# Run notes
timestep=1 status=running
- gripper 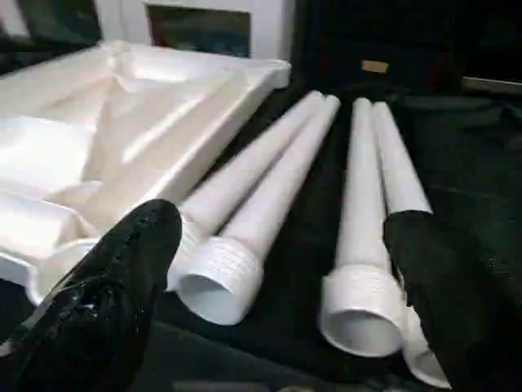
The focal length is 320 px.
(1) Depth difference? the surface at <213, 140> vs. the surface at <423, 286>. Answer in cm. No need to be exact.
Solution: 26 cm
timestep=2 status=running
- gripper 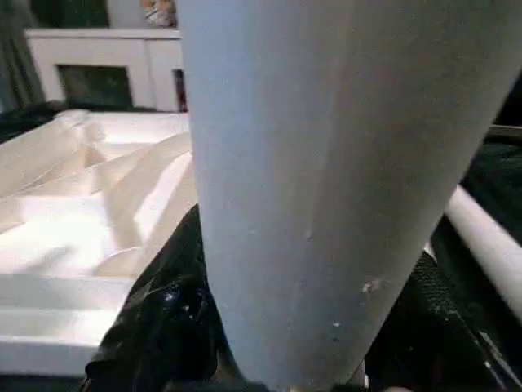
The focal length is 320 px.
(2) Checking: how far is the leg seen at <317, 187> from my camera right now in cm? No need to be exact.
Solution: 5 cm
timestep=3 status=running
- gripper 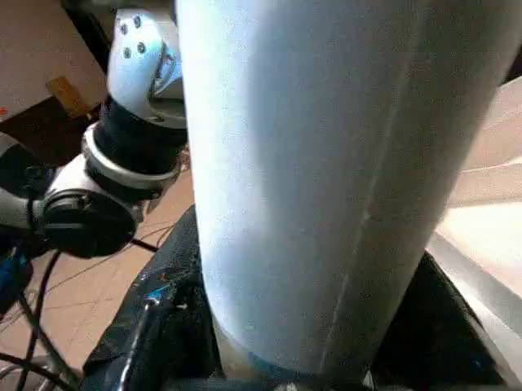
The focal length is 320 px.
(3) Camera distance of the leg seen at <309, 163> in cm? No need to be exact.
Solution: 4 cm
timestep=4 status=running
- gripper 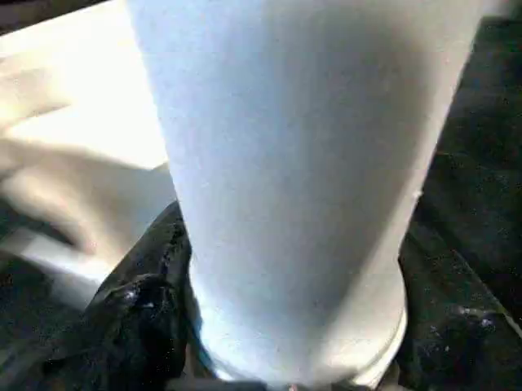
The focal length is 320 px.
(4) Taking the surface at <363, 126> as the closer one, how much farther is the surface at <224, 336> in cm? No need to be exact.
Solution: 3 cm
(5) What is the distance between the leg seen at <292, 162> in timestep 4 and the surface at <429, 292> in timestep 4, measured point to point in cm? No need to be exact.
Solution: 5 cm
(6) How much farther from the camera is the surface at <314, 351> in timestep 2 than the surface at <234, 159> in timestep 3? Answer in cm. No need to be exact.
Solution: 2 cm
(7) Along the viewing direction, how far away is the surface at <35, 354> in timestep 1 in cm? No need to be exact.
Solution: 5 cm
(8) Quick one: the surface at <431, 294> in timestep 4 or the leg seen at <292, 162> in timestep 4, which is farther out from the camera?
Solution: The surface at <431, 294> in timestep 4
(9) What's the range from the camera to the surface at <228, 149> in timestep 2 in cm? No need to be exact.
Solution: 5 cm
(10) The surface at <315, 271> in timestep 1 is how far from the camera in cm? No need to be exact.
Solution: 24 cm
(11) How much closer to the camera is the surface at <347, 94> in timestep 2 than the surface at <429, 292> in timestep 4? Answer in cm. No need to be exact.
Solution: 3 cm
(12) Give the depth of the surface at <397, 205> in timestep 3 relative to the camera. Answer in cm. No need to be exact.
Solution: 5 cm
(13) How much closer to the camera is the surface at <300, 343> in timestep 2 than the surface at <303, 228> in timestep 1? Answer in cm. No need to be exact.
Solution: 21 cm
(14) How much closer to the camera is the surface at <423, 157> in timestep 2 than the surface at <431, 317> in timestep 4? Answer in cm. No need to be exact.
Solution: 2 cm
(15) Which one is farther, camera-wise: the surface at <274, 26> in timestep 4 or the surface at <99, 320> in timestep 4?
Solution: The surface at <99, 320> in timestep 4
